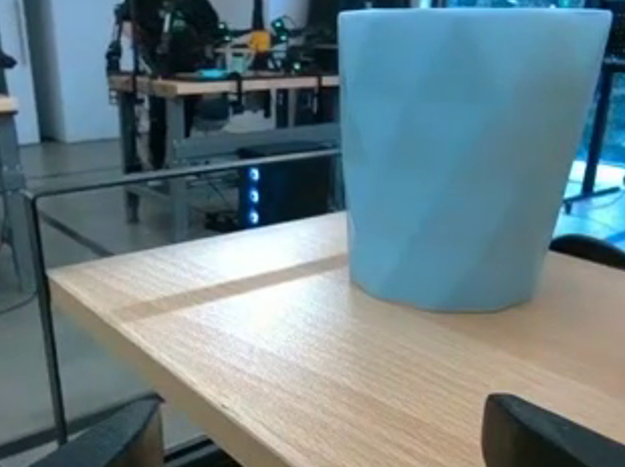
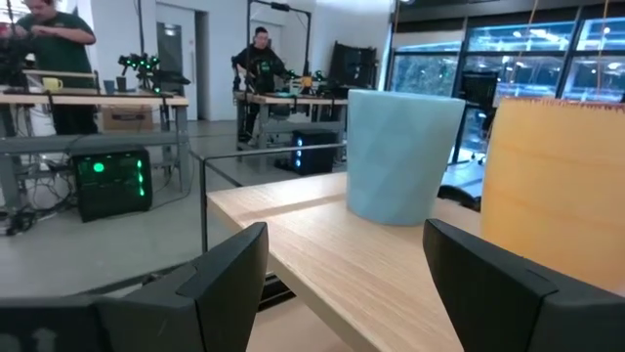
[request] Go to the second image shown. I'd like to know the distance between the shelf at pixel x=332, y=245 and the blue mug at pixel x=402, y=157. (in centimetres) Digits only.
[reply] 8
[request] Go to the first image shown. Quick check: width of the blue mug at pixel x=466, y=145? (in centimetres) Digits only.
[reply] 8
